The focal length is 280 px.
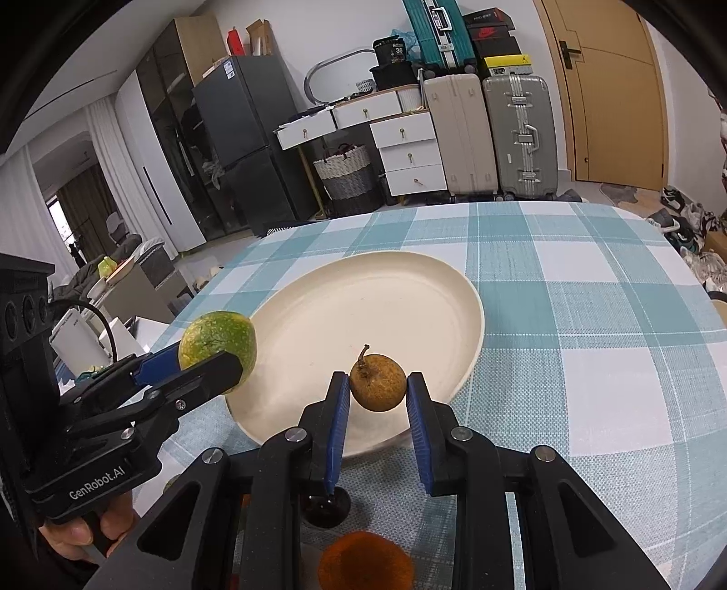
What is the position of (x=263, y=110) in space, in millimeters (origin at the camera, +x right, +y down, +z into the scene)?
(-796, -1425, 1446)

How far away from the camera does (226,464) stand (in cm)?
6.3

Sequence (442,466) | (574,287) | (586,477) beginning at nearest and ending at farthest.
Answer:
(442,466)
(586,477)
(574,287)

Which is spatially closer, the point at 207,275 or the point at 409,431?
the point at 409,431

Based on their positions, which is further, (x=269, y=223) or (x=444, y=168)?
(x=269, y=223)

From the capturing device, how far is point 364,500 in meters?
0.131

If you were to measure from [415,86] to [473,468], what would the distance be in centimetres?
177.0

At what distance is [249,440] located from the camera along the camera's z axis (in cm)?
18.0

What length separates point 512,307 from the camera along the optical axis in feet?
0.689

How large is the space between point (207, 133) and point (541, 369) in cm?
249.8

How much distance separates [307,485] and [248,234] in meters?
2.673

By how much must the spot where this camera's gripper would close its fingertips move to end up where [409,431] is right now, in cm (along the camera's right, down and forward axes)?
(1.6, 2.5, 0.6)

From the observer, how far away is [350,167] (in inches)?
64.74

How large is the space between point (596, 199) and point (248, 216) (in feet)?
8.568

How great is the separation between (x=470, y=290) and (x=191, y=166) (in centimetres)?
295.4

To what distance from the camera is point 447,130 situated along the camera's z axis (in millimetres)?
1297

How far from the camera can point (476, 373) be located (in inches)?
6.93

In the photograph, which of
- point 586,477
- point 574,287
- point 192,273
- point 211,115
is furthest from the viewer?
point 192,273

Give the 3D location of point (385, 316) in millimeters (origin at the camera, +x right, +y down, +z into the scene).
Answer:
(7, 2, 236)

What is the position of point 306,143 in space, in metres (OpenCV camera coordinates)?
(-0.516, -1.250, 1.720)

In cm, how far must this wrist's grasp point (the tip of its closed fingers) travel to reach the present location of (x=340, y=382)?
2.6

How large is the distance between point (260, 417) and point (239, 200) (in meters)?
2.323

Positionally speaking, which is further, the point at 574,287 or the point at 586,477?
the point at 574,287

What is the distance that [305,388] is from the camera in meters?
0.201

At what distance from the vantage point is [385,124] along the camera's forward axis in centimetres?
139.6

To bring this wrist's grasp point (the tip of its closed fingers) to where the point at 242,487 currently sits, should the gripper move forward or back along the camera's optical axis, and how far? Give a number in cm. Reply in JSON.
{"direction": "back", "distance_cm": 6.7}

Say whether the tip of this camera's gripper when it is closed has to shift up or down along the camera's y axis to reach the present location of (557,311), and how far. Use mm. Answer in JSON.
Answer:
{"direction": "up", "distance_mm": 38}
